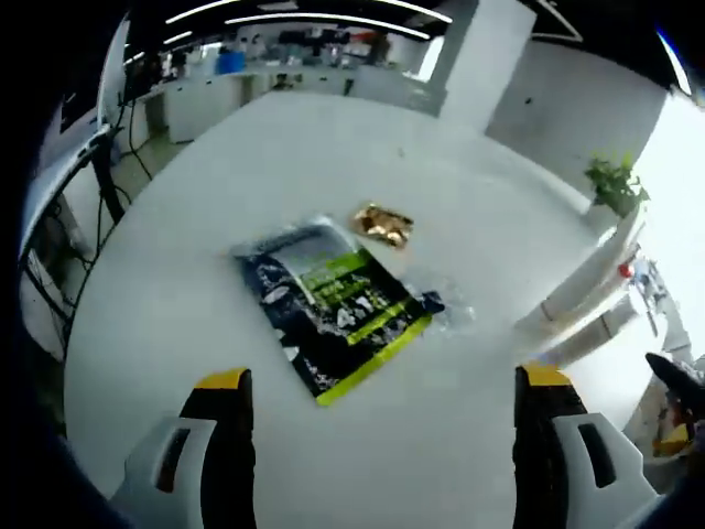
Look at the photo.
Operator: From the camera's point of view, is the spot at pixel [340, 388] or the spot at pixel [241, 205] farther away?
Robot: The spot at pixel [241, 205] is farther.
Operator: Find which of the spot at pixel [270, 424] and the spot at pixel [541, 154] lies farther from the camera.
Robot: The spot at pixel [541, 154] is further away.
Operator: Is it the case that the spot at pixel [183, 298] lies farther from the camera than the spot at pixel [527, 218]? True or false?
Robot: false
